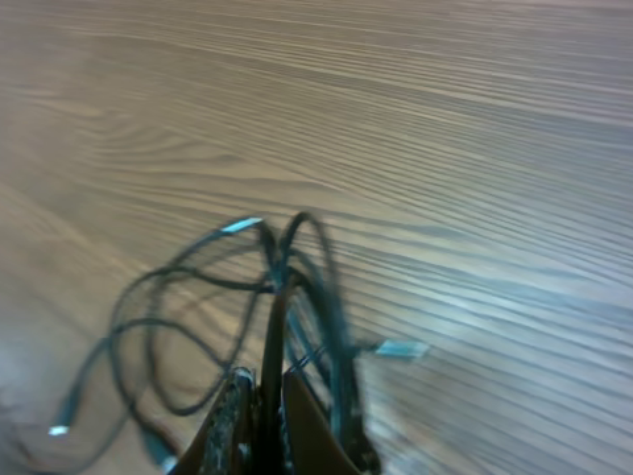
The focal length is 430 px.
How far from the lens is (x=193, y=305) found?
1.099 feet

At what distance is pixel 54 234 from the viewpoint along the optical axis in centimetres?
40.8

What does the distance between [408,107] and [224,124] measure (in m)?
0.159

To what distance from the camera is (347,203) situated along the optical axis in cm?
31.9

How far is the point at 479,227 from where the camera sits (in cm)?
28.6

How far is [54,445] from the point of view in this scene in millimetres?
339

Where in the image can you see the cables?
(277, 317)

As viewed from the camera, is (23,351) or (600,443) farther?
(23,351)

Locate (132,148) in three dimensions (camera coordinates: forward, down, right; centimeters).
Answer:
(40.6, -8.8, -18.1)

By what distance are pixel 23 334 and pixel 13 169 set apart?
19.9 cm

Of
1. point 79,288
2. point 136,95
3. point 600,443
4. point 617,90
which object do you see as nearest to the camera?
point 600,443

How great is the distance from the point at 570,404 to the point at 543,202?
0.386 ft

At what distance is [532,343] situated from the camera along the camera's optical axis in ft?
0.849

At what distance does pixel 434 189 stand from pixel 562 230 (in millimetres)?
79

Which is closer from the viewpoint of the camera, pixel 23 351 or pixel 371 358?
pixel 371 358

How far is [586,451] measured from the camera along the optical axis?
9.33 inches

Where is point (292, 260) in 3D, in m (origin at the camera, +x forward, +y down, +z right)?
(0.320, 0.017, -0.019)

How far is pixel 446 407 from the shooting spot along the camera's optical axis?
26.2 centimetres
